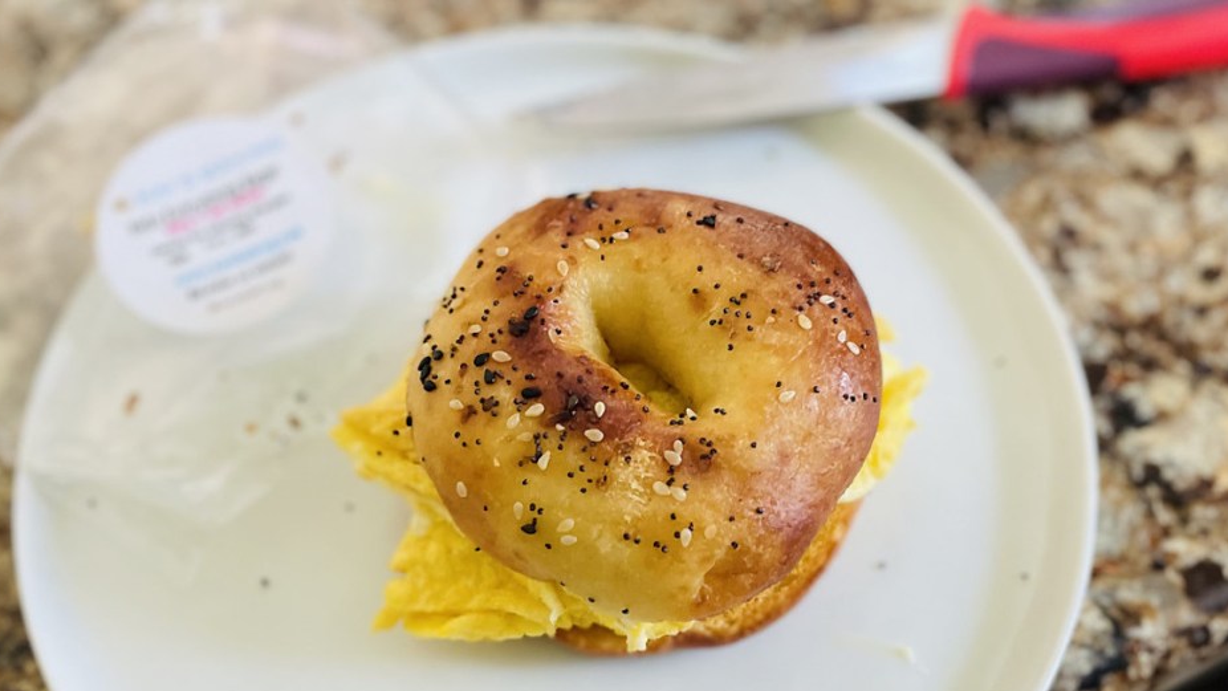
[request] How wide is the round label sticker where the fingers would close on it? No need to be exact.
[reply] roughly 5 cm
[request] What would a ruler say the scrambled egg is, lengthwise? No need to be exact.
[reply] 10 cm, roughly.
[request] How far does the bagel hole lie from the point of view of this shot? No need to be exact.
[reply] I'd say 32 cm.
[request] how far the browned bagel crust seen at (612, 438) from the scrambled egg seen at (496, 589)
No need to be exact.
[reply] The distance is about 5 cm.
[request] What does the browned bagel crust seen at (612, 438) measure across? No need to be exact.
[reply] I'd put it at 8 cm.
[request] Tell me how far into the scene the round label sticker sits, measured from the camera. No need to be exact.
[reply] About 38 cm.
